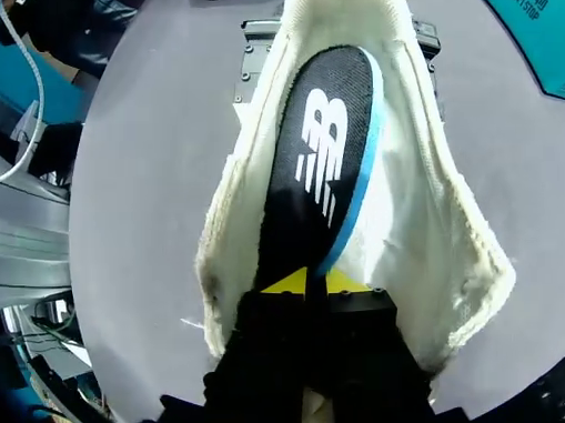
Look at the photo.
I want to know how far the point at <312, 119> is from the point at <181, 245>. Give it in mm. Digits only. Answer: 142
Which is further into the scene, the point at <302, 184> or the point at <478, 153>? Answer: point at <478, 153>
Report the depth value at the point at <158, 353>. Give it in mm. Digits only. Answer: 170
